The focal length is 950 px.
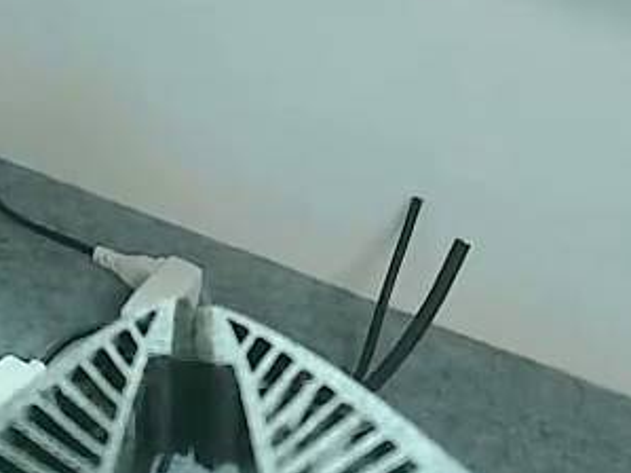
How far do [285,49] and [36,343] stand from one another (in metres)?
0.19

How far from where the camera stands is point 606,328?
0.52 m

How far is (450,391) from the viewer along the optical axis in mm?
513

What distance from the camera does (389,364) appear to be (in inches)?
19.98

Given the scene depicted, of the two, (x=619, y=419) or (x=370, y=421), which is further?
(x=619, y=419)

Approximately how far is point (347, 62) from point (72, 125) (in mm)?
167

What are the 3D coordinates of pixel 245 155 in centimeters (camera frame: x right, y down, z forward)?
(-3.7, -4.3, 50.8)

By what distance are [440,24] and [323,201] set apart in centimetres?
12.5

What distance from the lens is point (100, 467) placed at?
99 mm

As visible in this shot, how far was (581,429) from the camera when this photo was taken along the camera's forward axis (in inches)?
20.42

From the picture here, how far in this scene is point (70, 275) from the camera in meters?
0.50

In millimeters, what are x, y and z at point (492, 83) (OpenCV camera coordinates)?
(83, -72, 446)

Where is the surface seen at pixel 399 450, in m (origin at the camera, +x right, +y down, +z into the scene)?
(0.009, 0.022, 0.101)

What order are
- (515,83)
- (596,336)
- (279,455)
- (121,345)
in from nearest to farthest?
(279,455)
(121,345)
(515,83)
(596,336)

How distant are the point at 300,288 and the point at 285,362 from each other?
1.392ft

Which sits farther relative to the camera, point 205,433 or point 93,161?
point 93,161

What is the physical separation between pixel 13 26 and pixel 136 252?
0.455 ft

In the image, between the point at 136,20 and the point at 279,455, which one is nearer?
the point at 279,455

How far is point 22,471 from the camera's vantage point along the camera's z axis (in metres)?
0.10

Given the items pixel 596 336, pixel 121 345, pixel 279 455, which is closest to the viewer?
pixel 279 455

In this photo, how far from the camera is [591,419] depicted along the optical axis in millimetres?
527

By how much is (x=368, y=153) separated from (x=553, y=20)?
0.384 feet

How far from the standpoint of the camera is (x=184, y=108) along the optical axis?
0.50 metres
